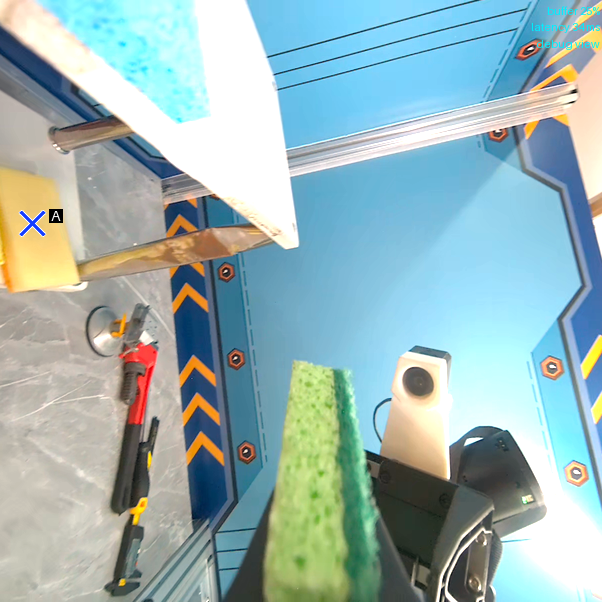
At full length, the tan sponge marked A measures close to 11.6 cm.
